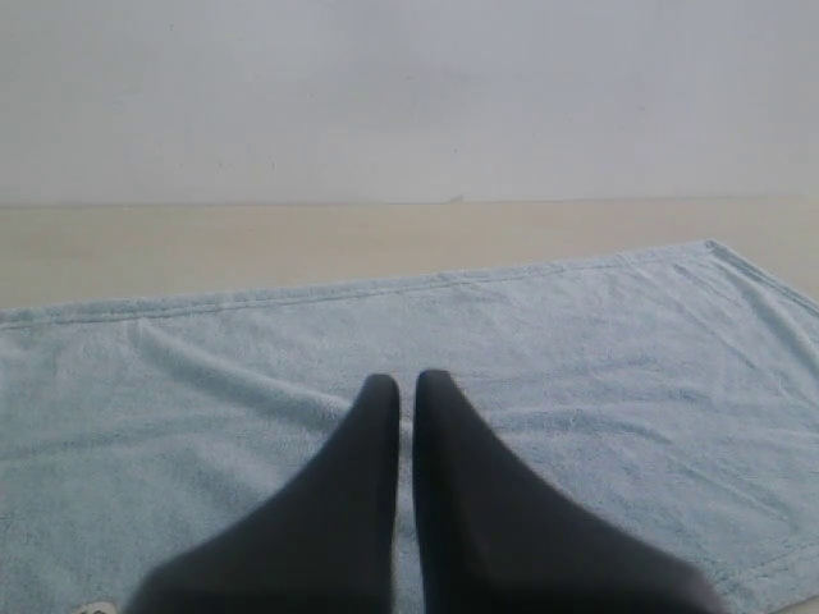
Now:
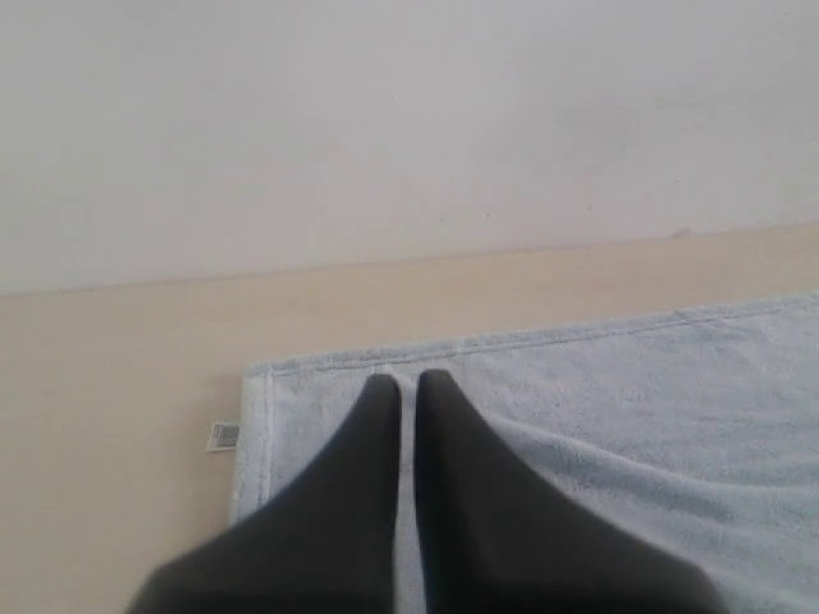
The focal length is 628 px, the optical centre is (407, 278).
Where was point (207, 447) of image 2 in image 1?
out of view
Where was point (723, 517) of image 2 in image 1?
hidden
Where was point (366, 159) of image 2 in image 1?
[133, 87]
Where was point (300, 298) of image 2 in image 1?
[44, 239]
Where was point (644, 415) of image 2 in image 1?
[398, 371]
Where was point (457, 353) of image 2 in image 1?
[223, 308]
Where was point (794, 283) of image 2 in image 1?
[539, 252]
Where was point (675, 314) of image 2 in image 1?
[438, 276]
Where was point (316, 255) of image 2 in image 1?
[69, 190]
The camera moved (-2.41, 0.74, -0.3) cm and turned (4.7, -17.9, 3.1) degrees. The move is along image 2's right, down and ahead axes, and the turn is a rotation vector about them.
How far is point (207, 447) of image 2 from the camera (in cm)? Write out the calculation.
In image 1: out of view, so can't triangulate
Depth by eye ≈ 44.1 cm
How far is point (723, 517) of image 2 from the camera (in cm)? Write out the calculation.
In image 1: hidden, so can't triangulate
Depth by eye ≈ 35.2 cm
